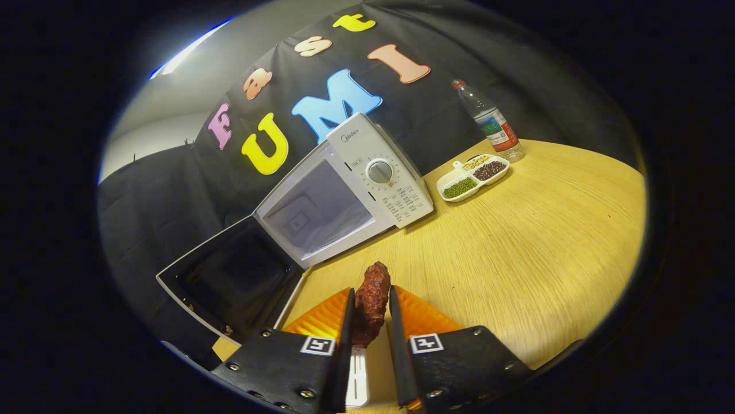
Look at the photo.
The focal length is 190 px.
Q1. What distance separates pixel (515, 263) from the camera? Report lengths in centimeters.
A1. Roughly 13.8 centimeters from the viewpoint.

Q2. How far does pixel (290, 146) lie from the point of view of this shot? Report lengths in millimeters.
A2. It's about 767 millimeters away.

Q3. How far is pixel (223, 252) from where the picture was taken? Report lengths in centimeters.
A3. It's about 29.8 centimeters away.

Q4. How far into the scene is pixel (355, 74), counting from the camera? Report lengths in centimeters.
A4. It's 58.1 centimeters away.

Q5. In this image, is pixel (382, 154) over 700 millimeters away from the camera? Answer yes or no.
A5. no

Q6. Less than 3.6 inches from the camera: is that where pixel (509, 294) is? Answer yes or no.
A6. no

